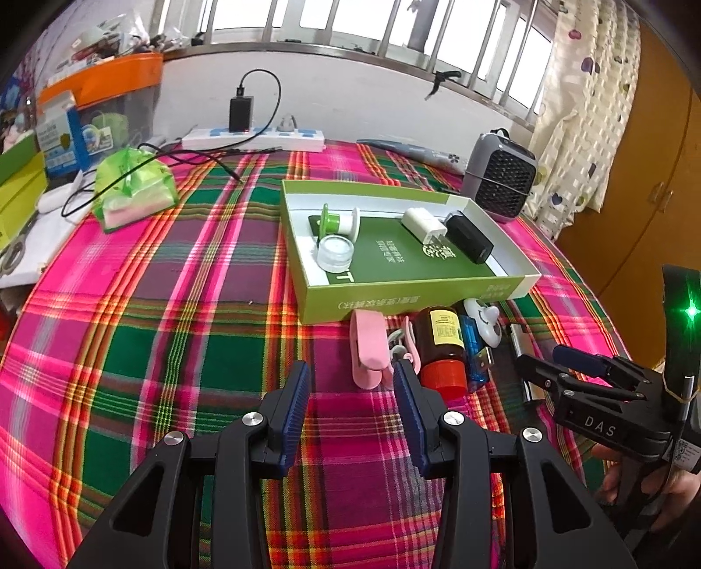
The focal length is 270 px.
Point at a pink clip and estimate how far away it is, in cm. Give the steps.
Location: (368, 328)
Endpoints: (367, 310), (373, 388)
Size in pixels = sqrt((373 - 367)^2 + (388 - 310)^2) = 78 px
True size: about 4.7 cm
Distance from the camera = focal length * true size / size in pixels = 270 * 4.7 / 78 = 16.3 cm
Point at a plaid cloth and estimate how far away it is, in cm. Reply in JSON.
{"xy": [154, 327], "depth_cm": 14.4}
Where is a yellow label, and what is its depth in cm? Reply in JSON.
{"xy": [444, 321], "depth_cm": 15.9}
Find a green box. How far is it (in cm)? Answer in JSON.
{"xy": [429, 271], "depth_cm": 23.9}
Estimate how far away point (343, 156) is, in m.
0.428
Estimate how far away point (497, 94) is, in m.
0.574
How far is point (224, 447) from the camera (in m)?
0.062
